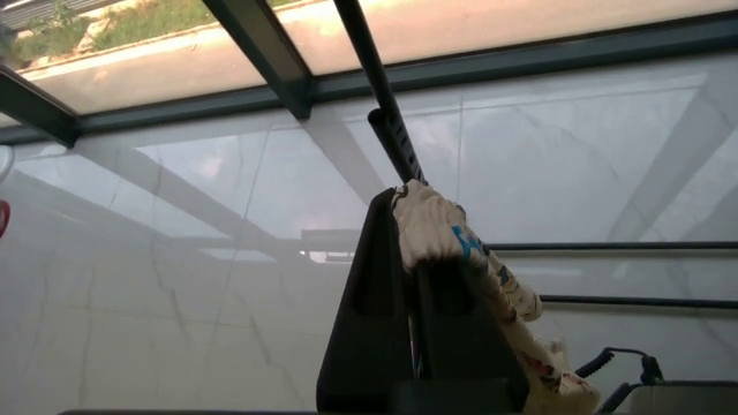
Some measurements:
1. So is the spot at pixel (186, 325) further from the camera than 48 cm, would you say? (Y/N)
Y.
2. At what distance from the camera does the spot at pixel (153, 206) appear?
125.5 cm.
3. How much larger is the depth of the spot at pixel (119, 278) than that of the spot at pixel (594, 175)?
28.8 cm.
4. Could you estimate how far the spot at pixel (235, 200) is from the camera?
116.1 cm.
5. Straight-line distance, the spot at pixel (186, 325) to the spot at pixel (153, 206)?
44.1 cm.
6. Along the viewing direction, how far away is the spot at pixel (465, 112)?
104.2 cm.
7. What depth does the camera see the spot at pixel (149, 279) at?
114.8 cm.
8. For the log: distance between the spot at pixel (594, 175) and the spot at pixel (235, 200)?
98.2 cm.
